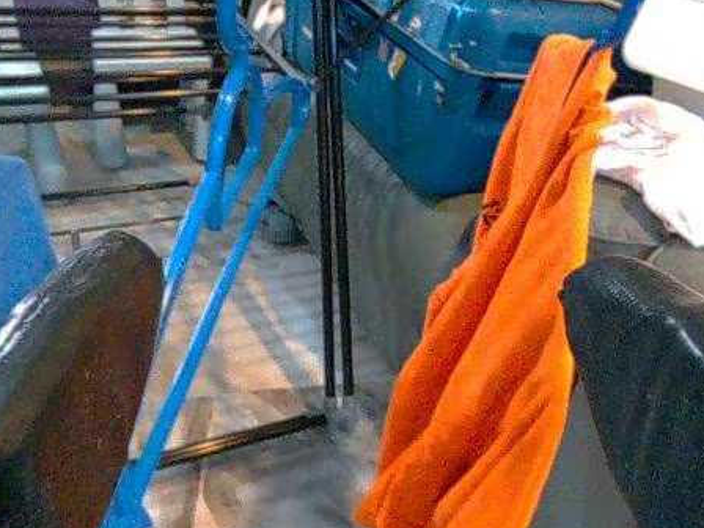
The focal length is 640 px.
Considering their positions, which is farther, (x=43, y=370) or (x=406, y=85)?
(x=406, y=85)

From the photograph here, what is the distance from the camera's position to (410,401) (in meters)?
0.522

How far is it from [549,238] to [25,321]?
0.345m

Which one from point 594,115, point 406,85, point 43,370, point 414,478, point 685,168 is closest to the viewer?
point 43,370

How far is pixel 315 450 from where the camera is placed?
1051 mm

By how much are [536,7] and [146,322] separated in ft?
2.515

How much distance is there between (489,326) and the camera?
42.3cm

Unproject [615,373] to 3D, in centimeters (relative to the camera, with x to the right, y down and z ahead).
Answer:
(3.7, 1.5, 9.1)

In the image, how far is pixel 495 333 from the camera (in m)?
0.413

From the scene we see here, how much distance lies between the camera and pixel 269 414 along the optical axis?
109.2 centimetres

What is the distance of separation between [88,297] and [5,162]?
0.321 m

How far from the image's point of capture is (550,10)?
29.66 inches

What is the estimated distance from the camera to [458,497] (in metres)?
0.445

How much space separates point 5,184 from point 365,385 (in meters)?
0.896

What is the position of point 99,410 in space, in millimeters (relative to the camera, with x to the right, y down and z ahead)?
(-30, 17, 73)

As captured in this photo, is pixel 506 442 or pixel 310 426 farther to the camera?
pixel 310 426

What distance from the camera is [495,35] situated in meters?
0.731
